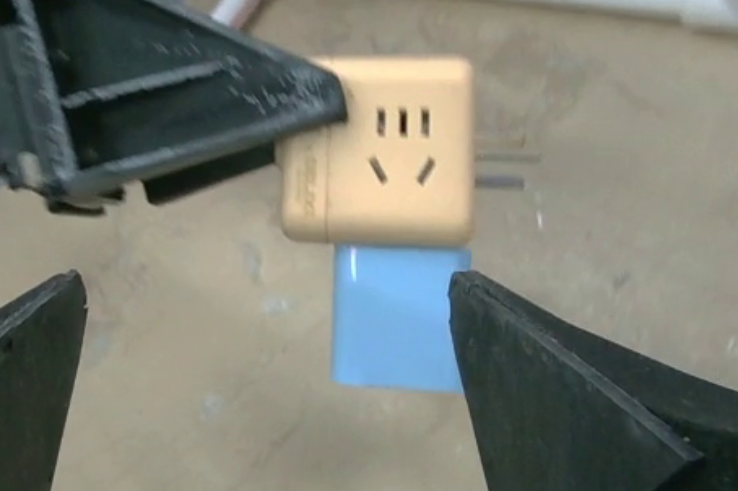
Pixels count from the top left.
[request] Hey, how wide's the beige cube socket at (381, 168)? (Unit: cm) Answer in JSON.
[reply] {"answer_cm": 5.7}
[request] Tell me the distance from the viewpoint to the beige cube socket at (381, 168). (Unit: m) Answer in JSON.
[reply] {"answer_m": 0.206}
